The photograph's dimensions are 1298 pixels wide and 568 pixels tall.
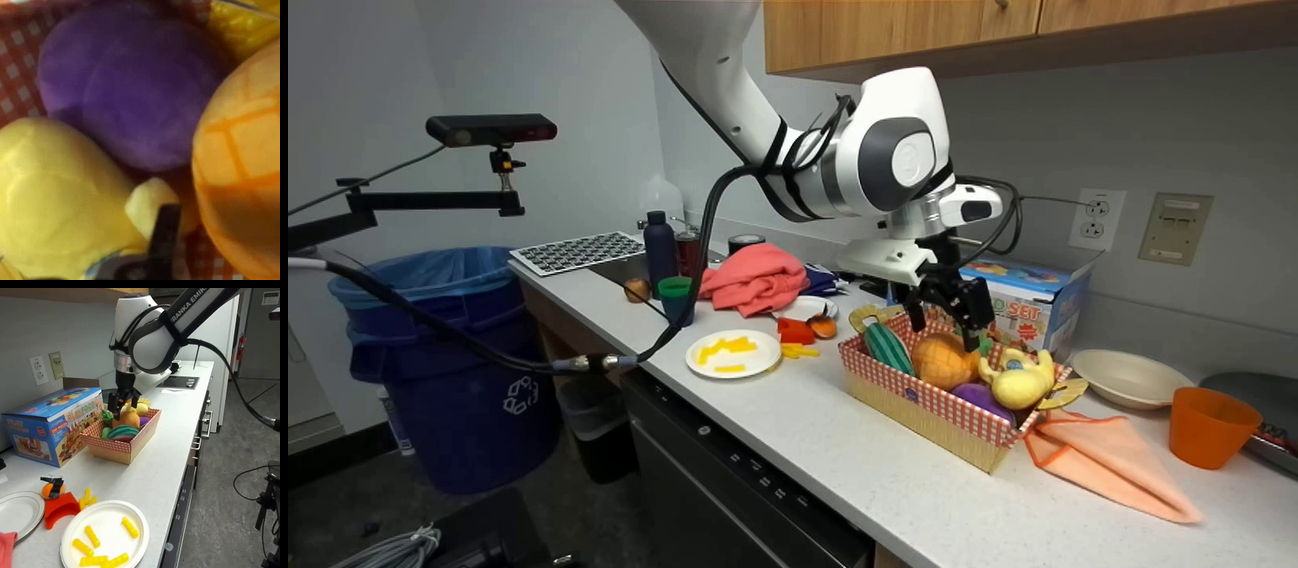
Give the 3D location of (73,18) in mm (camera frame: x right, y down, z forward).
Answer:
(-25, -48, 212)

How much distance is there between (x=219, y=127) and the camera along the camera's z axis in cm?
15.9

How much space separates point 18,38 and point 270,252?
0.144 m

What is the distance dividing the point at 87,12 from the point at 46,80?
0.101ft

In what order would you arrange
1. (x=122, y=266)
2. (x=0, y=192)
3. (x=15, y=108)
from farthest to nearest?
(x=15, y=108)
(x=0, y=192)
(x=122, y=266)

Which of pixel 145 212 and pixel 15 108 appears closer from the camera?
pixel 145 212

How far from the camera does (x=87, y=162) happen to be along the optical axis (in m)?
0.195

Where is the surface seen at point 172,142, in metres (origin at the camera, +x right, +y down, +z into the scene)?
(0.013, 0.001, 0.197)

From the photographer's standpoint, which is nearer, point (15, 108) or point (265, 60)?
point (265, 60)

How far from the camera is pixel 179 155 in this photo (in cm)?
20.1

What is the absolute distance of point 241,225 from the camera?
157mm

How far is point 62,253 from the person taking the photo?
0.197 m

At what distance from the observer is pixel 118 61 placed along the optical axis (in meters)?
0.196

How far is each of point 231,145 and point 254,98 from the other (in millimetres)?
15

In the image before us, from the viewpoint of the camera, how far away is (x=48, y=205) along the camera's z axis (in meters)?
0.188

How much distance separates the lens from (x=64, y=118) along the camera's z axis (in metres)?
0.206

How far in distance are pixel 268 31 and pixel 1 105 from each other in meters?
0.113

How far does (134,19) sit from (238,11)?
4.0 centimetres

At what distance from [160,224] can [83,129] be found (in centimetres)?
7.3

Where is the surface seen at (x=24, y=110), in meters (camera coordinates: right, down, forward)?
(-0.049, -0.012, 0.237)

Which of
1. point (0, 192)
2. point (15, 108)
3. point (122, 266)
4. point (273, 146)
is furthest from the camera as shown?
point (15, 108)

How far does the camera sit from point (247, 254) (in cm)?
16.2
